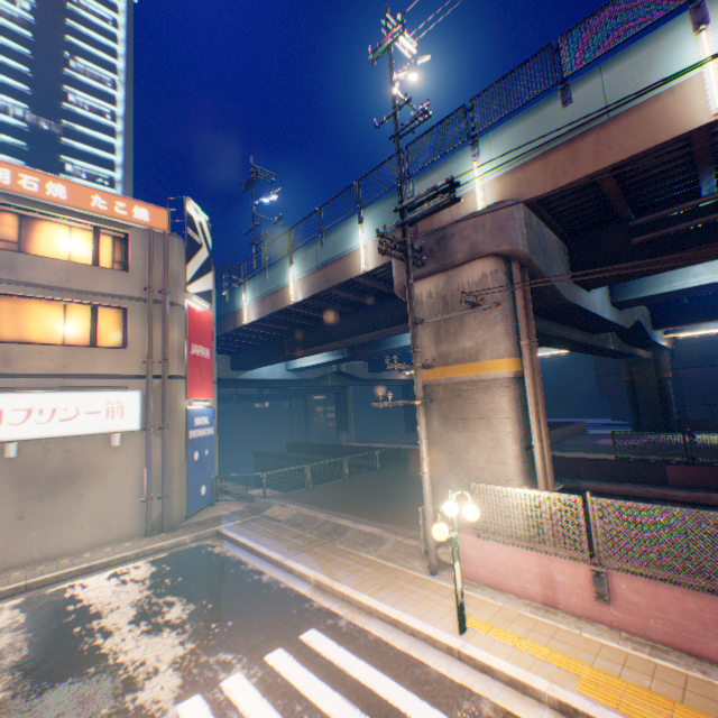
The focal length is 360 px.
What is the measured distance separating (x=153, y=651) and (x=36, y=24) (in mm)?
56499

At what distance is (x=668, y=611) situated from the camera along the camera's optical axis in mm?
5730

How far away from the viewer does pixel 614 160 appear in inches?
329

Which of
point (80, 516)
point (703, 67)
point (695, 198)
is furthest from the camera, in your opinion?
point (80, 516)

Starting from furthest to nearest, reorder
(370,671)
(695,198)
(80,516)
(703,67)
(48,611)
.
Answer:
(80,516) → (695,198) → (48,611) → (703,67) → (370,671)

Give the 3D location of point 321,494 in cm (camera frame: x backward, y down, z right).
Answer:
(-1650, 621, -173)

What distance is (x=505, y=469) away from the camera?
921 cm

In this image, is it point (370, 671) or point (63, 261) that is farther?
point (63, 261)

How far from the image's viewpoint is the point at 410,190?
1266 centimetres

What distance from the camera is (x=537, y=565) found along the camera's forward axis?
7.15 meters

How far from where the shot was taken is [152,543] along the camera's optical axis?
39.3 ft

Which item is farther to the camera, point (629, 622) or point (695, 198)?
point (695, 198)

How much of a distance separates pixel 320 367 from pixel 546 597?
92.2 ft

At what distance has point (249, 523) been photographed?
13.5 metres

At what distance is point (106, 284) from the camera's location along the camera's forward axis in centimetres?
1321

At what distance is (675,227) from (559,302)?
335cm

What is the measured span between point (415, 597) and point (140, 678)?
17.0 ft

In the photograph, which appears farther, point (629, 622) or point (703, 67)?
point (703, 67)

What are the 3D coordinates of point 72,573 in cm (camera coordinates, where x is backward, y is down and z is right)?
(-1027, 614, -820)

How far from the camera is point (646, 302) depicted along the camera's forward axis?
1600cm

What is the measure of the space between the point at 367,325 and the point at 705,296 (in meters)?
20.8

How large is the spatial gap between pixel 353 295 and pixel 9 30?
47098mm

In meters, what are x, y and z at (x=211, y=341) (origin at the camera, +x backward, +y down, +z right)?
(-17.69, -0.86, -7.27)
